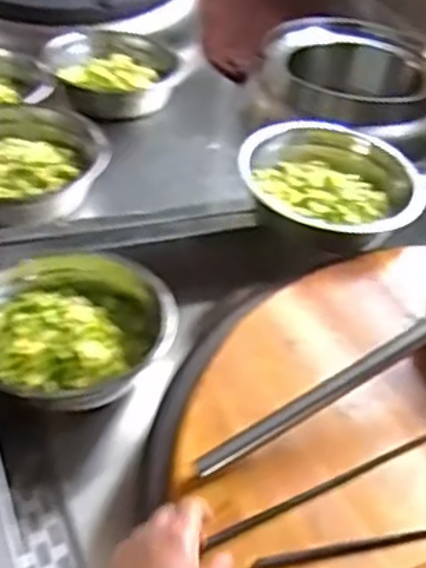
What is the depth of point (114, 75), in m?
1.30
